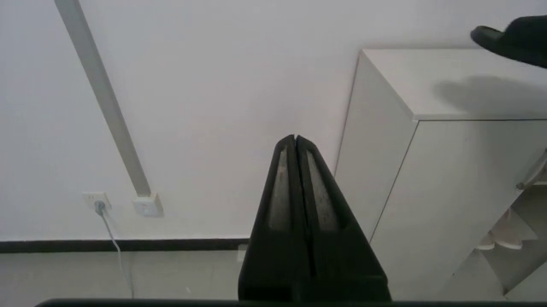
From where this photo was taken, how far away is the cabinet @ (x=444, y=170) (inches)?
14.1
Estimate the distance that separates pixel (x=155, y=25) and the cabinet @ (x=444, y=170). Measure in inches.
19.4
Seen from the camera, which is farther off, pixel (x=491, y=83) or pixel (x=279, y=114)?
pixel (x=279, y=114)
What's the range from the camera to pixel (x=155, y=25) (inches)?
17.8
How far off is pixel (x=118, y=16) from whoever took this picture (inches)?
17.4
